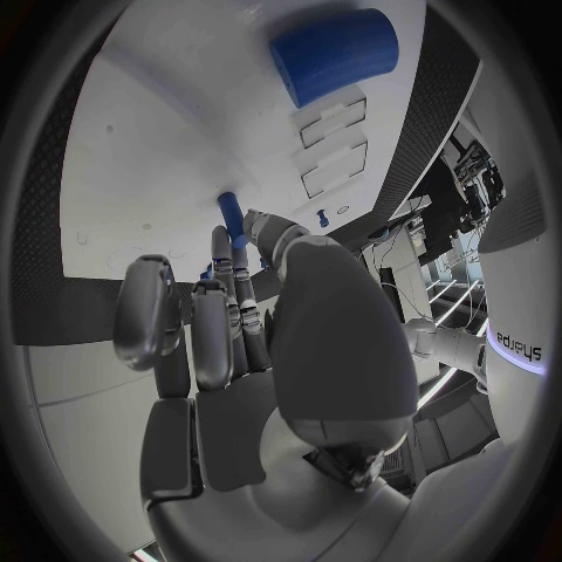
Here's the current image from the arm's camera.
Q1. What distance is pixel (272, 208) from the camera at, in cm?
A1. about 18.5 centimeters

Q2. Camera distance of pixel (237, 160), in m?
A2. about 0.108 meters

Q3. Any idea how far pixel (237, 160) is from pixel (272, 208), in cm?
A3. about 8.1 centimeters

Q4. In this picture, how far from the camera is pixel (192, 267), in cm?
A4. about 24.2 centimeters

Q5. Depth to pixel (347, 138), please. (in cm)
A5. about 10.2 centimeters

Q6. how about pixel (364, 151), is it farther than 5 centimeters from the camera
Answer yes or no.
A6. yes

